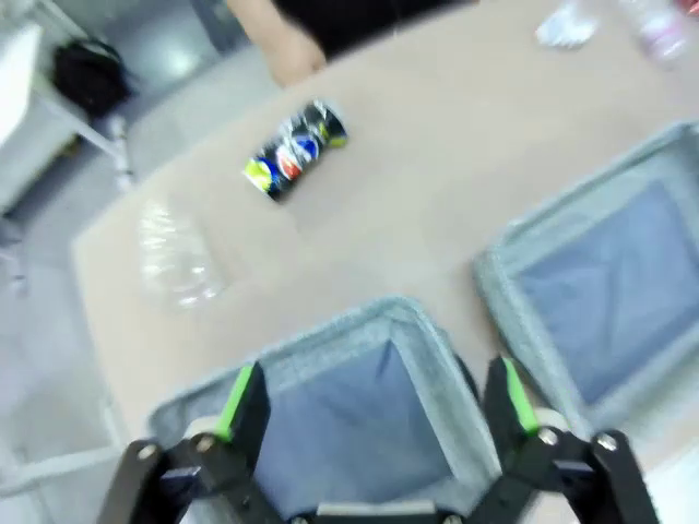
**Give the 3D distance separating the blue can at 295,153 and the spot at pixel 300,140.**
1.4 cm.

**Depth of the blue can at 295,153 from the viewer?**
37.6 cm.

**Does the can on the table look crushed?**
Yes, the can looks dented and crumpled.

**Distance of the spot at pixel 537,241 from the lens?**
34.9 cm.

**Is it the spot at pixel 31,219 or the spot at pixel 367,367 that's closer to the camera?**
The spot at pixel 367,367.

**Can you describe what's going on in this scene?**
A gripper with black jaws and bright green strips is held over a beige table with two grey-blue fabric bins on it. A crumpled can and a clear plastic item lie on the table, with a few more items near the far edge. Someone's arm is visible at the top, and the floor and some furniture show on the left.

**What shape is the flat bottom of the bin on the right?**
Roughly rectangular

